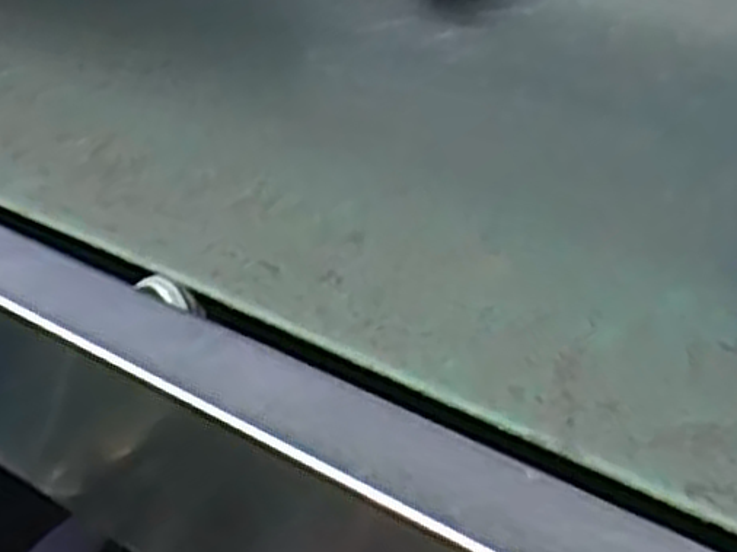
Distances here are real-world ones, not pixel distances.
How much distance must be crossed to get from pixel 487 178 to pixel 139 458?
406 millimetres

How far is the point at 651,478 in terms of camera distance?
1.207 ft

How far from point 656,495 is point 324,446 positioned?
0.108m

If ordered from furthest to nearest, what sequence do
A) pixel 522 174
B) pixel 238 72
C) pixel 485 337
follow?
pixel 238 72 → pixel 522 174 → pixel 485 337

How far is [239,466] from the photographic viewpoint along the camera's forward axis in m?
0.843

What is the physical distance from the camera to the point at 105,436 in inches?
33.93

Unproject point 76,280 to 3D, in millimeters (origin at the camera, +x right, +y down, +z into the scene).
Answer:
(-121, 2, 482)

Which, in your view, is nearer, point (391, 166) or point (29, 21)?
point (391, 166)

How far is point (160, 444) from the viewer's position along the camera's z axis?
85.7 cm

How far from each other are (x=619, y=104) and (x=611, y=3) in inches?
8.10

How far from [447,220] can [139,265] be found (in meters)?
0.142

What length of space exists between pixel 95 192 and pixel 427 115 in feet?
0.646

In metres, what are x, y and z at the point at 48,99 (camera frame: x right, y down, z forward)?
(-0.185, -0.103, 0.669)

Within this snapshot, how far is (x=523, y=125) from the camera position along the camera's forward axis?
2.083ft

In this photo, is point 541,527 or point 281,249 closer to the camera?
point 541,527

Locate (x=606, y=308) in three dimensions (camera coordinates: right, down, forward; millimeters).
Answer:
(98, 13, 464)

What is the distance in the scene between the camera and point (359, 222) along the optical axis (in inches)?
21.03

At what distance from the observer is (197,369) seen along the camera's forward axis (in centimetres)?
41.8

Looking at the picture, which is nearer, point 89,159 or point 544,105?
point 89,159

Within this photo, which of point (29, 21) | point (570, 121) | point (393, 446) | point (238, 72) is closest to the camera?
point (393, 446)

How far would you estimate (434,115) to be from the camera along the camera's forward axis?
65.0 cm

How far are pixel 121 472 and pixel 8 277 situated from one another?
0.406 meters

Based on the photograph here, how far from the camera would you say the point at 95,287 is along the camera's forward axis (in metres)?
0.477
